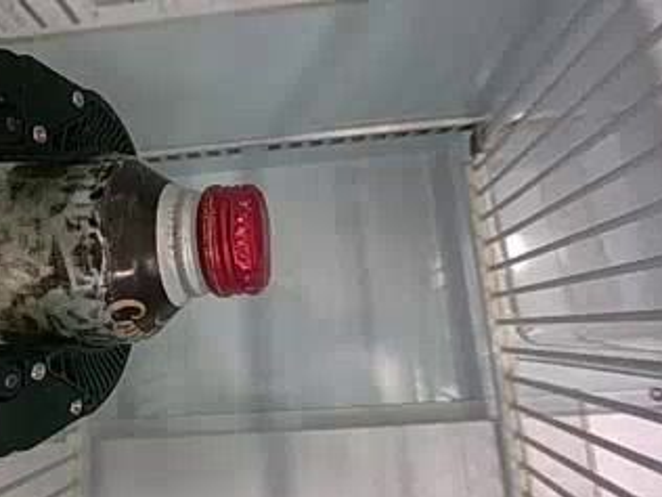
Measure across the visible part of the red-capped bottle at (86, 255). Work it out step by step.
Real span ≈ 5.5 cm
Endpoints: (86, 162), (86, 342)
Apparent span = 342 - 162 = 180 px
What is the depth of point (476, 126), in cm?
29.1
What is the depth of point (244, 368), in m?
0.32
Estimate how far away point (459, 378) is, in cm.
30.3
